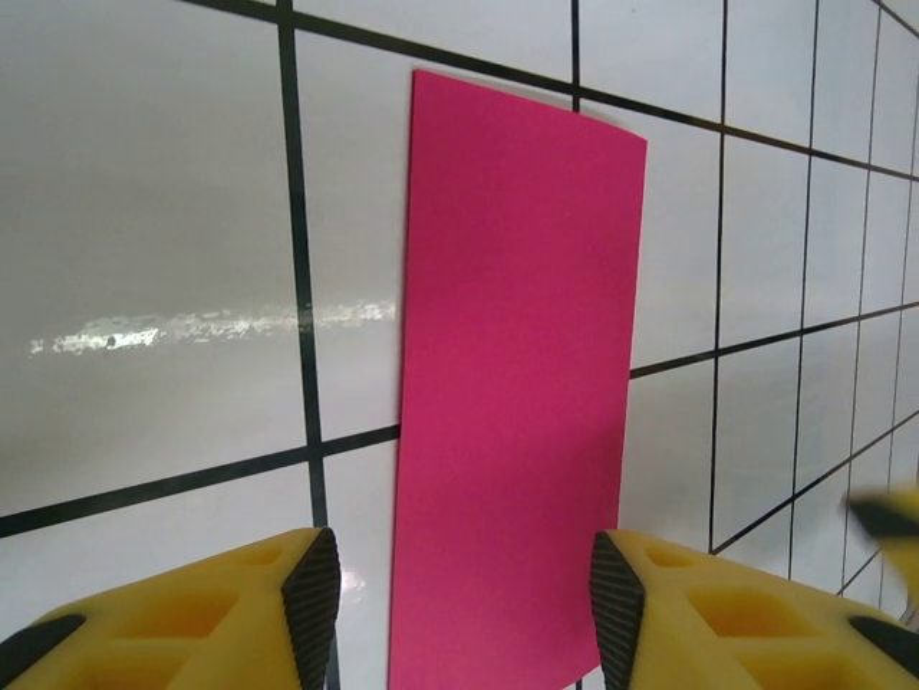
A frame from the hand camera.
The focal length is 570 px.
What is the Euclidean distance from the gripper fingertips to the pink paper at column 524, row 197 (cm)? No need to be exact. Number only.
12
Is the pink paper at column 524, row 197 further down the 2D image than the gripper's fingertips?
no
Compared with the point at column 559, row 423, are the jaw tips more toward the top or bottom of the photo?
bottom
